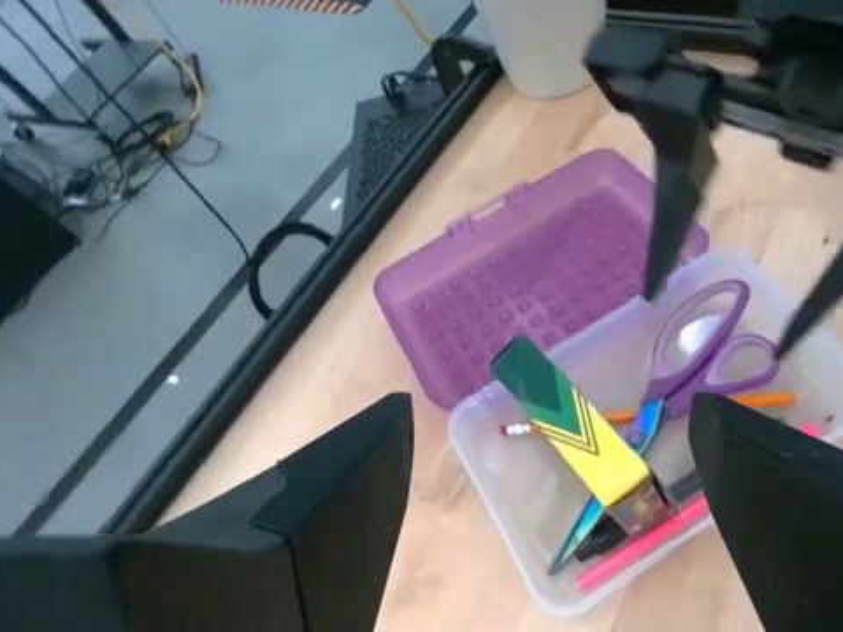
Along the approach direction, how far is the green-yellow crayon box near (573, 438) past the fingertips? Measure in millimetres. 138 millimetres forward.
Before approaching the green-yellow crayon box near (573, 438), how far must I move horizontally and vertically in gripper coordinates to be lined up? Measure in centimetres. 2.3 centimetres right / 8.8 centimetres down.
